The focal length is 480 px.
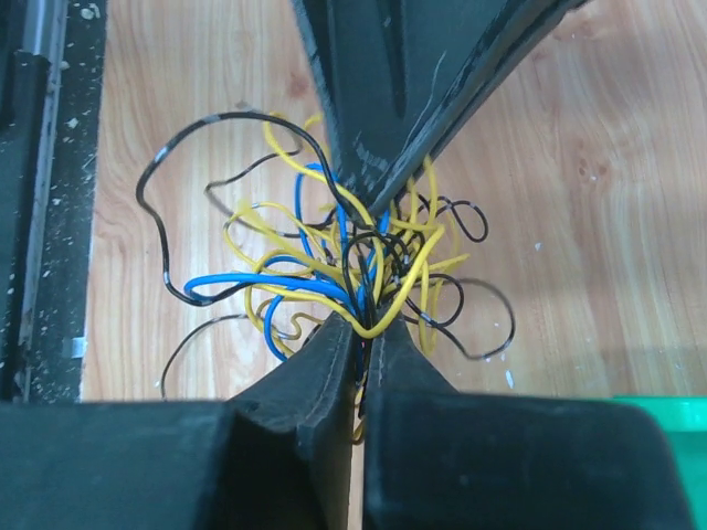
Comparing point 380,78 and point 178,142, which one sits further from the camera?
point 178,142

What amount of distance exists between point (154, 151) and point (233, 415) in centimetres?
26.7

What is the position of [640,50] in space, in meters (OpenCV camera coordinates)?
(0.170, -0.127, 0.268)

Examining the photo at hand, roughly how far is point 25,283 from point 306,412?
0.253m

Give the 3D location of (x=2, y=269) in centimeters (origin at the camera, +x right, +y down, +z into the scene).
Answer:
(-18.4, 0.2, 25.8)

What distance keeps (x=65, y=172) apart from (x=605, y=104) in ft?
1.023

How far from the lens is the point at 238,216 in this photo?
25.5 cm

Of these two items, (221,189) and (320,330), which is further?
(221,189)

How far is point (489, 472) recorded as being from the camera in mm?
30

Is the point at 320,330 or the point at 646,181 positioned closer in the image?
the point at 320,330

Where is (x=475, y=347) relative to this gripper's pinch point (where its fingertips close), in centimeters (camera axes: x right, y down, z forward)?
(5.8, 2.4, 8.3)

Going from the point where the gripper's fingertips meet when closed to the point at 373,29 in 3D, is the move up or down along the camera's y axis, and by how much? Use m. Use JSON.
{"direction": "up", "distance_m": 0.076}

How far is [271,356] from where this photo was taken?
238 millimetres

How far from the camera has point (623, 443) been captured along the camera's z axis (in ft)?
0.100

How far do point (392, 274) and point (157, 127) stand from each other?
0.201 metres

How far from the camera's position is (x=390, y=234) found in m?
0.136

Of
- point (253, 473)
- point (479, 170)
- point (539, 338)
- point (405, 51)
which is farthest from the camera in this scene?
point (479, 170)

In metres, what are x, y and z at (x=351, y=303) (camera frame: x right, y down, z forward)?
(0.000, 0.011, 0.132)

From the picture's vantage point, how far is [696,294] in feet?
0.760

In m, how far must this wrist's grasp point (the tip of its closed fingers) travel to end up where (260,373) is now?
0.106

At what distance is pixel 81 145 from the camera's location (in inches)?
11.10

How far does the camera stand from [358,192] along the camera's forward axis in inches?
5.38

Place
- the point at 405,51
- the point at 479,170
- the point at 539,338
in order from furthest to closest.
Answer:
the point at 479,170 → the point at 539,338 → the point at 405,51

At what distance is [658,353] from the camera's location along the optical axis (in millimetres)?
226

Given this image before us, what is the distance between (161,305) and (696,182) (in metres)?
0.293

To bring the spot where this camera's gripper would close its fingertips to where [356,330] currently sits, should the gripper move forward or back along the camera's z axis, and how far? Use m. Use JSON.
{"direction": "back", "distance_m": 0.030}

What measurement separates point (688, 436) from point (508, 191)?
146mm
